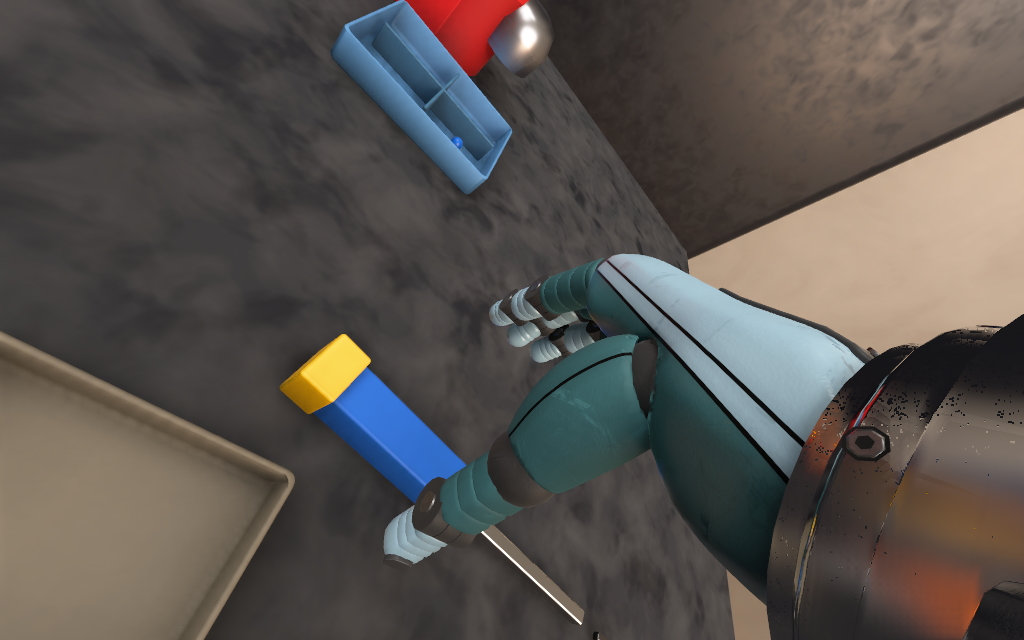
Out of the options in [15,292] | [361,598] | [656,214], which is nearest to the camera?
[15,292]

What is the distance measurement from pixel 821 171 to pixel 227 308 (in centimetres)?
123.8

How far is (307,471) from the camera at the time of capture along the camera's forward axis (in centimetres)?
20.7

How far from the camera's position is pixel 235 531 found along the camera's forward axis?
17.6cm

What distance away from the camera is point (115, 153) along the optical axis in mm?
197

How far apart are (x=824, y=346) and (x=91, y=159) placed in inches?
11.44

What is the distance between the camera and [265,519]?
0.554ft

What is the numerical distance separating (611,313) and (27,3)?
1.035 ft

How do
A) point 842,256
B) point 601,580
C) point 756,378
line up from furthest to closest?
point 842,256, point 601,580, point 756,378

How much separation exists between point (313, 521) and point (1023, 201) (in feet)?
6.410

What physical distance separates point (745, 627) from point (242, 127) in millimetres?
2426

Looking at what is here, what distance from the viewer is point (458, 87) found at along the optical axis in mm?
433

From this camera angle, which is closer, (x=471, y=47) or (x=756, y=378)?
(x=756, y=378)

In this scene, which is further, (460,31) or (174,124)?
(460,31)

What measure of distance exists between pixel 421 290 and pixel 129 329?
0.168 meters

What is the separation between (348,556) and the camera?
0.207 metres

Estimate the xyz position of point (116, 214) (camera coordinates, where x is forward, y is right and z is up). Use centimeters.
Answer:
(18.8, -18.8, 5.0)

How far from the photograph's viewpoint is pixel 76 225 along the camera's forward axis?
17.6 cm

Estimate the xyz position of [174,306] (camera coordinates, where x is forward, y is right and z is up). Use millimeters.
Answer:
(192, -163, 7)

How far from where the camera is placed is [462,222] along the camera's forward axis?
0.376m

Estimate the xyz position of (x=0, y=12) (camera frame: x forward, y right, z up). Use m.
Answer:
(0.184, -0.237, 0.143)

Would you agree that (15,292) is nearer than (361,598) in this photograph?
Yes

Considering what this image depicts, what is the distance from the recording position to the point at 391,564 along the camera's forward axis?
112 mm
